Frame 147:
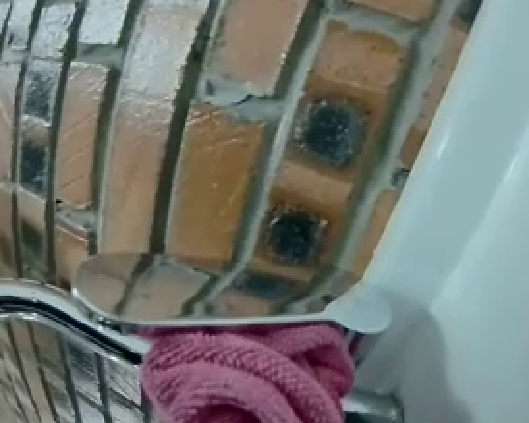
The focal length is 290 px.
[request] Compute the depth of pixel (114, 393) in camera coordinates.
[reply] Approx. 27.3 cm
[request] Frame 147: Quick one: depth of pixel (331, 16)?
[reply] Approx. 14.5 cm
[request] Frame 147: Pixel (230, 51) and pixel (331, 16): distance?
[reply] Approx. 5.8 cm
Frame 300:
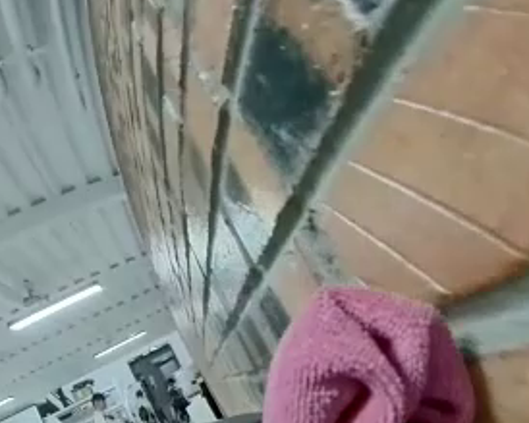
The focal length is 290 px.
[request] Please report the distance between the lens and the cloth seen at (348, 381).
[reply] Approx. 6.5 cm
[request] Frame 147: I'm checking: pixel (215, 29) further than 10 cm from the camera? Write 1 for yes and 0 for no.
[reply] 1
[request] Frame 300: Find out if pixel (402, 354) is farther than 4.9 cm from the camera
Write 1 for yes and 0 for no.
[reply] 1
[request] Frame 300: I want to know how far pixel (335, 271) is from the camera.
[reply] Approx. 10.2 cm
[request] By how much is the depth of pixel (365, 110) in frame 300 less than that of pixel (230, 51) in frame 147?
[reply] 9.7 cm
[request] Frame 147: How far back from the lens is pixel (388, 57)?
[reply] Approx. 13.9 cm
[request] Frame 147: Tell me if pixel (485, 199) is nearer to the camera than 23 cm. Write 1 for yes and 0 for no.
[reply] 1
